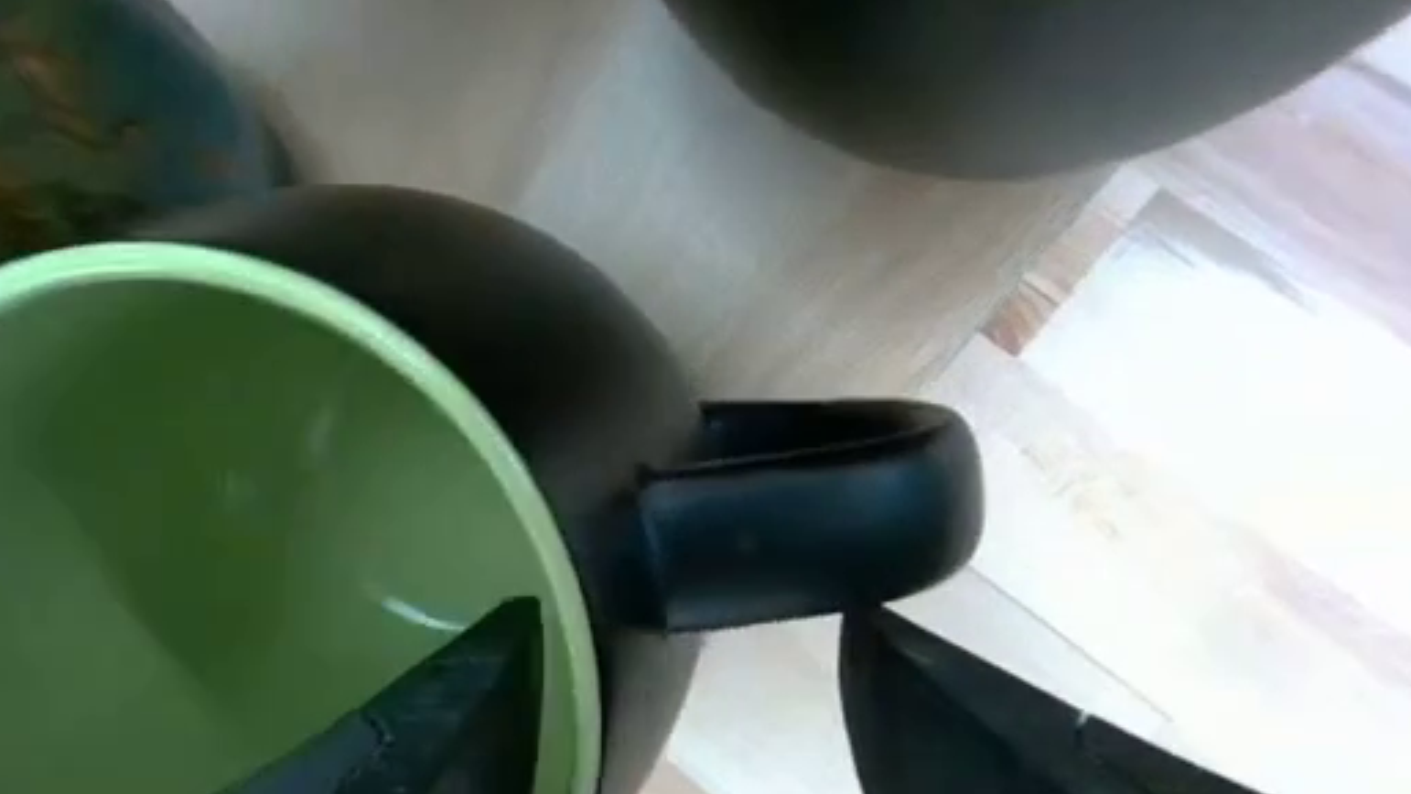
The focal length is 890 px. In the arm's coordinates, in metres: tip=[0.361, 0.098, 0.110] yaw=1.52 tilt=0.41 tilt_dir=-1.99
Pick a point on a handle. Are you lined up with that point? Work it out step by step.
Handle: pixel (808, 504)
Where the gripper would land: (708, 638)
Error right in the image: about 0.014 m
Error up in the image: about 0.023 m
Image right, in the arm's axes = (cos(yaw), sin(yaw)) = (cos(1.52), sin(1.52)) = (0.051, 0.999)
Image up, in the arm's axes = (-sin(yaw), cos(yaw)) = (-0.999, 0.051)
Move = error right * image right + error up * image up = 0.014 * (0.051, 0.999) + 0.023 * (-0.999, 0.051) = (-0.022, 0.015) m
Target = tip + move = (0.361, 0.098) + (-0.022, 0.015) = (0.339, 0.113) m
Distance to move = sqrt((-0.022)^2 + 0.015^2) = 0.027 m
Lined up (within 0.02 m)? 0.027 >= 0.02, so no
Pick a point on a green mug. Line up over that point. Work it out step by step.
Green mug: pixel (220, 539)
Where the gripper would land: (708, 638)
Error right in the image: about -0.086 m
Error up in the image: about 0.002 m
Image right, in the arm's axes = (cos(yaw), sin(yaw)) = (cos(1.52), sin(1.52)) = (0.051, 0.999)
Image up, in the arm's axes = (-sin(yaw), cos(yaw)) = (-0.999, 0.051)
Move = error right * image right + error up * image up = -0.086 * (0.051, 0.999) + 0.002 * (-0.999, 0.051) = (-0.006, -0.086) m
Target = tip + move = (0.361, 0.098) + (-0.006, -0.086) = (0.355, 0.012) m
Distance to move = sqrt((-0.006)^2 + (-0.086)^2) = 0.086 m
Lined up already (within 0.02 m)? 0.086 >= 0.02, so no
